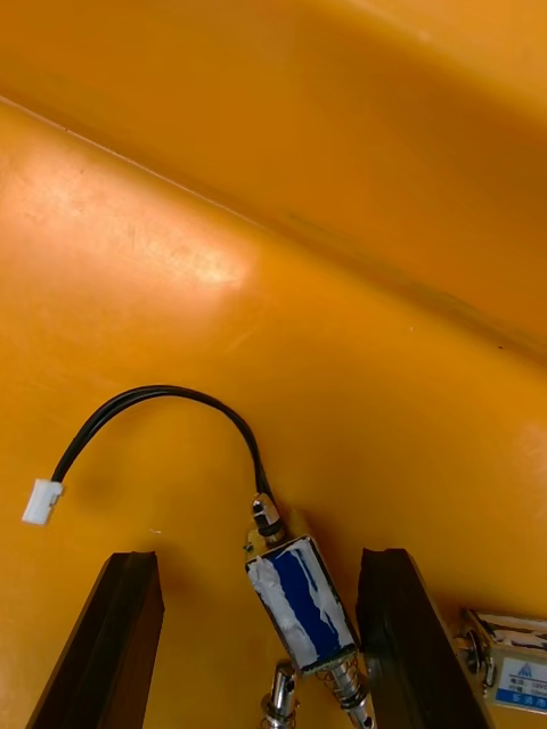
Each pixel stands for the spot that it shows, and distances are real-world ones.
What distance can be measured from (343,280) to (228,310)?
2.9 cm

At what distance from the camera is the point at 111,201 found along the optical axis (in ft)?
0.35

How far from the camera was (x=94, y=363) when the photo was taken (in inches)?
4.20

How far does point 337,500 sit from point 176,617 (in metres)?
0.05

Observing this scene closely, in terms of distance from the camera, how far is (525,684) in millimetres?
96

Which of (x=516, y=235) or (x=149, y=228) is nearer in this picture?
(x=516, y=235)

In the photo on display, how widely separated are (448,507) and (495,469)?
0.050ft

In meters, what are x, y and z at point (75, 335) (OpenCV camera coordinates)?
(-0.045, -0.004, 0.106)

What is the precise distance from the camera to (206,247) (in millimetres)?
108

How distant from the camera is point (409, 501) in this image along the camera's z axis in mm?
111

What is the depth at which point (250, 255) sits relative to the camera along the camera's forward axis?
0.11 m

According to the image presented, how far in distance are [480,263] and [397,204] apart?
0.066ft

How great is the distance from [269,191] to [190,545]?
83mm

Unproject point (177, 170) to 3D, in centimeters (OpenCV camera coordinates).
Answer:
(-1.9, -4.1, 10.0)

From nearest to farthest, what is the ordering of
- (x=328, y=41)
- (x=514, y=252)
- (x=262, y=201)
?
(x=328, y=41), (x=514, y=252), (x=262, y=201)

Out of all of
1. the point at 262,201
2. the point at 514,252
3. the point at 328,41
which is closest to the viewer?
the point at 328,41

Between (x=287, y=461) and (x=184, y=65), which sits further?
(x=287, y=461)

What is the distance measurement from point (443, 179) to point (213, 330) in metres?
0.06

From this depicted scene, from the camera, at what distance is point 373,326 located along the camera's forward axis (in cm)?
11.0

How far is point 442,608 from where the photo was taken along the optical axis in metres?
0.11

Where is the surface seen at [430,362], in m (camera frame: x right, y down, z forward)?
(0.042, 0.002, 0.111)

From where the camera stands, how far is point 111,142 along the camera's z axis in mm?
102

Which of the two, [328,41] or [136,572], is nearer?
[328,41]
